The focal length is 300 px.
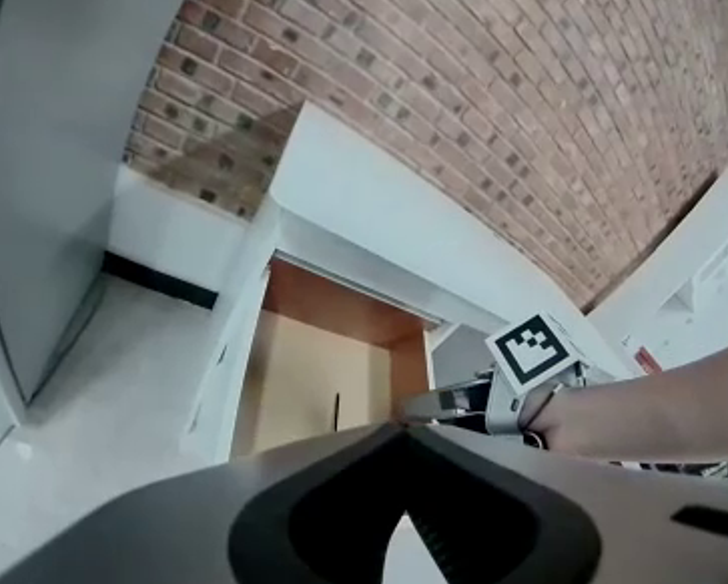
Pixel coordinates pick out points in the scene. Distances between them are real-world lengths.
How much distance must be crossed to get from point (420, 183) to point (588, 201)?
82.0 centimetres

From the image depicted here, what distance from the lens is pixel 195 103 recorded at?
64.8cm

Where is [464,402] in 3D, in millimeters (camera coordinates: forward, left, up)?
(290, -100, -114)

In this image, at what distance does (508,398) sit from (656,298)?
164.4cm

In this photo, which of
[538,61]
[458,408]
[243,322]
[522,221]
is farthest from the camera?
[522,221]

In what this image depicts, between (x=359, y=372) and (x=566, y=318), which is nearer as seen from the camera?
(x=359, y=372)

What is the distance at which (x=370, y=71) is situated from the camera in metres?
0.66

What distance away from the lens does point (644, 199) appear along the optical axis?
41.22 inches

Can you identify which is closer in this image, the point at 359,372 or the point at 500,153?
the point at 359,372

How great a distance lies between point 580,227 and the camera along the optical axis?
110.9 centimetres

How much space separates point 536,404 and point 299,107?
80.7cm

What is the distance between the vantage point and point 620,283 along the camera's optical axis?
4.410 feet

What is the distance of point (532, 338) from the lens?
0.25 metres

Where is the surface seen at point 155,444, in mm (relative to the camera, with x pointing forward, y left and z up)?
(648, 521, -378)

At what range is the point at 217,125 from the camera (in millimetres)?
697

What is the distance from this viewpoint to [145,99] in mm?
611

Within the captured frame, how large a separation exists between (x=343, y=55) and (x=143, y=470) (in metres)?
1.10

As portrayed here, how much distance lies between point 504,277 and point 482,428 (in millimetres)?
365

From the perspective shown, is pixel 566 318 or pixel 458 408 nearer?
pixel 458 408

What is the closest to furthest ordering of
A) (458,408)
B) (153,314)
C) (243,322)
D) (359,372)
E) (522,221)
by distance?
(458,408) → (243,322) → (359,372) → (153,314) → (522,221)

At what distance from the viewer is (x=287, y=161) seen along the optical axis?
306 millimetres

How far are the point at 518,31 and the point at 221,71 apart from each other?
0.79 metres

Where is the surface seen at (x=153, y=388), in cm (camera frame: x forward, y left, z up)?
(73.8, 57.4, -26.3)
